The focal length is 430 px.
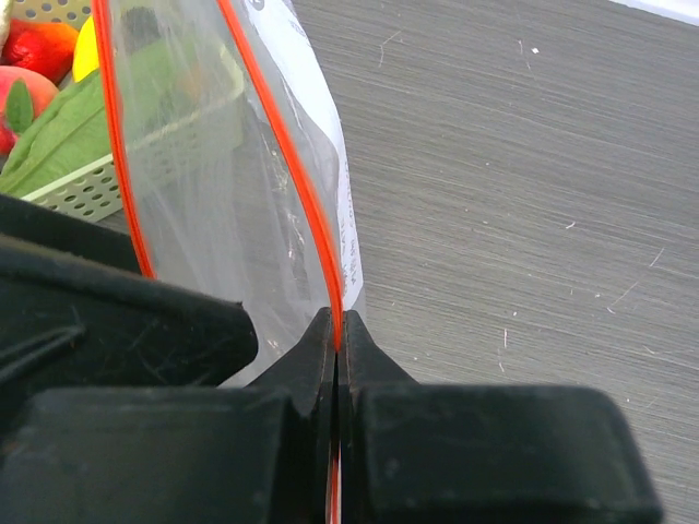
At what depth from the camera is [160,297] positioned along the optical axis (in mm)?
80

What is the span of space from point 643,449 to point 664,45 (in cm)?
45.3

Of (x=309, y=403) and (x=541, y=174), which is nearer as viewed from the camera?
(x=309, y=403)

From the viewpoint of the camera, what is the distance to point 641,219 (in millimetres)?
433

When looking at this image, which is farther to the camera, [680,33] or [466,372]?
[680,33]

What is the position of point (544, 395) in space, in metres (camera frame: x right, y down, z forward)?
(0.016, 0.010, 0.034)

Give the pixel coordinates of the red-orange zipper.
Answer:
(293, 164)

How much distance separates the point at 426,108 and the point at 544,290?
21.7 centimetres

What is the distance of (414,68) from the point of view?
0.456 metres

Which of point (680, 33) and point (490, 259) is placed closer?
point (490, 259)

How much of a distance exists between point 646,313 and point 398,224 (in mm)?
252

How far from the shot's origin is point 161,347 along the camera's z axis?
0.081 meters

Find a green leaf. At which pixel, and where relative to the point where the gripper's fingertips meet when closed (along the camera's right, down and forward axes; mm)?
[60, 137], offset (-215, -117, 176)

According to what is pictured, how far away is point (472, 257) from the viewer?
1.326 ft

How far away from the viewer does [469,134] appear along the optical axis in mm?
440

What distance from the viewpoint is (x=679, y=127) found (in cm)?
46.9

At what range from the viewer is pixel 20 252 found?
6.5cm

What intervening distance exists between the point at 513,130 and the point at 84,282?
460 millimetres

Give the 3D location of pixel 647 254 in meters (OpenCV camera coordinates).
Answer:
(0.302, -0.012, 0.423)

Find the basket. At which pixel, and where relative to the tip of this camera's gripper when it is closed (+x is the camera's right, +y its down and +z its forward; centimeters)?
(93,191), offset (-19.3, -7.7, 18.3)
